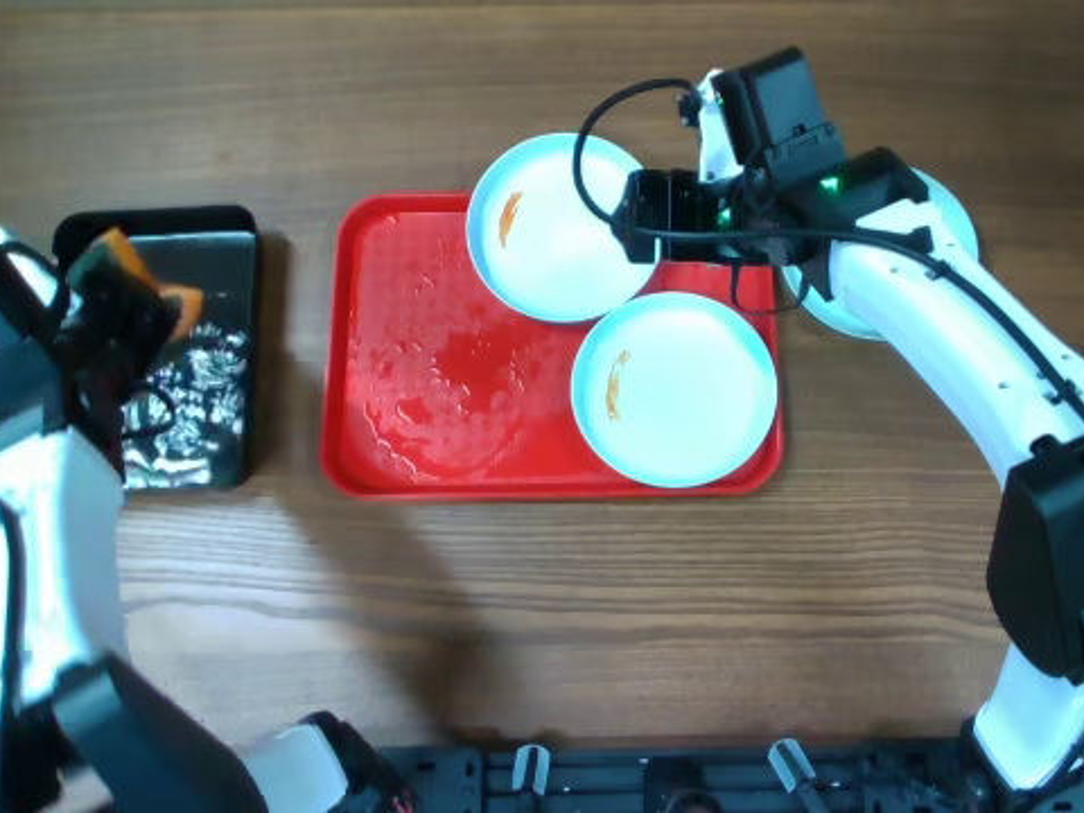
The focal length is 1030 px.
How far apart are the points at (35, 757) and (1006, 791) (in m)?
0.564
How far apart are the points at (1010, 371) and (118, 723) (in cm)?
41.7
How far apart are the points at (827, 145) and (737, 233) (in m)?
0.097
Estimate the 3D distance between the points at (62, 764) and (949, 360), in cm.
44.8
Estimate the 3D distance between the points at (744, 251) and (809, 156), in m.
0.106
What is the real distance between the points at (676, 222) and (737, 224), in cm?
5.0
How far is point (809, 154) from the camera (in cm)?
63.7
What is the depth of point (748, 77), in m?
0.628
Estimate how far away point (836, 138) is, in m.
0.639
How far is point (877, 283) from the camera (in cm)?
55.6
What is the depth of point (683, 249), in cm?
74.1
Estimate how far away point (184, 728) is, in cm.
44.0
